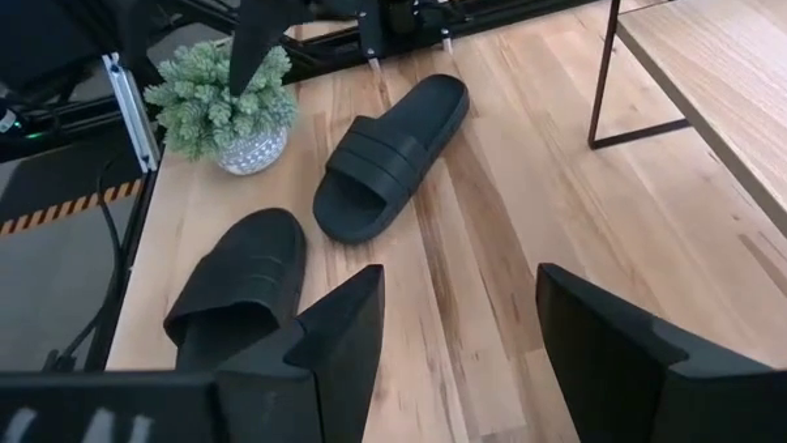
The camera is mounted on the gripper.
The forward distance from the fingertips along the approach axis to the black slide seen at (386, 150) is 32.1 cm.
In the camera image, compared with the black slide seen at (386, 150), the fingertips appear lower.
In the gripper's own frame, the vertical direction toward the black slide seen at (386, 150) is down.
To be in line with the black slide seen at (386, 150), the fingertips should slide 5.0 cm left.
